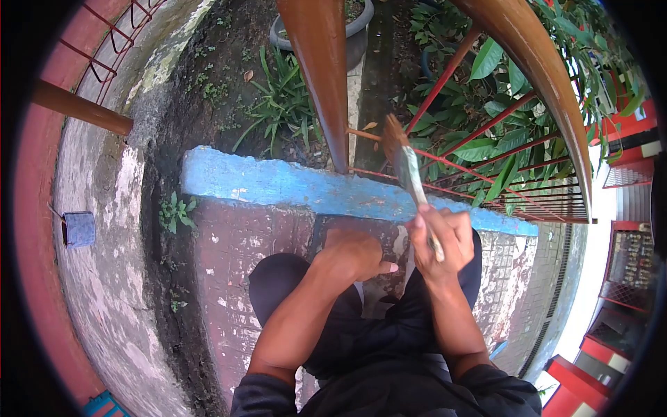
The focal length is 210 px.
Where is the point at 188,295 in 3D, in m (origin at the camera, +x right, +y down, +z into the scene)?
(-0.459, 0.266, 0.479)

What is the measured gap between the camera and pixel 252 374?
24.2cm

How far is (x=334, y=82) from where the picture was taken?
19.0 cm

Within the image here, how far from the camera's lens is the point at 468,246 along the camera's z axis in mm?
235

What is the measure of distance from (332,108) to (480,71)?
0.247 meters

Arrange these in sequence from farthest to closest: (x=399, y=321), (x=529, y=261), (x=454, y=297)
(x=529, y=261), (x=399, y=321), (x=454, y=297)

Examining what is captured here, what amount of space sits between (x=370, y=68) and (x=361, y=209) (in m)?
1.140

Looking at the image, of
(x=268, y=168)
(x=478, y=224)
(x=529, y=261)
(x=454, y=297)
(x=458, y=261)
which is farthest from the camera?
(x=529, y=261)

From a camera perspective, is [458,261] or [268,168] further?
[268,168]

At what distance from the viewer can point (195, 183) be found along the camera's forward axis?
1.556ft

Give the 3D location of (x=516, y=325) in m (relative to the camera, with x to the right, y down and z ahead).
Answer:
(2.211, 1.499, 1.695)

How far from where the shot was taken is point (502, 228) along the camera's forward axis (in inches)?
44.68

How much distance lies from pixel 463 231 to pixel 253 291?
1.199 feet

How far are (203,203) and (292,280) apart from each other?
0.389 metres

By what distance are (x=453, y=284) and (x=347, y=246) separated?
199 millimetres

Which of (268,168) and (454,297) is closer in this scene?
(454,297)

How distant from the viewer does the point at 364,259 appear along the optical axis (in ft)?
0.907

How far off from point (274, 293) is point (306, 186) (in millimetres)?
324

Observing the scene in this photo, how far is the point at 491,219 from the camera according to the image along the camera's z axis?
3.454 ft

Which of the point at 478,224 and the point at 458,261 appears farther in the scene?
the point at 478,224

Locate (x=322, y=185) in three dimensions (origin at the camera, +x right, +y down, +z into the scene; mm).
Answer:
(-54, -63, 618)

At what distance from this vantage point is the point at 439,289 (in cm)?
30.3

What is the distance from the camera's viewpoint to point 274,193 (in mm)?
564
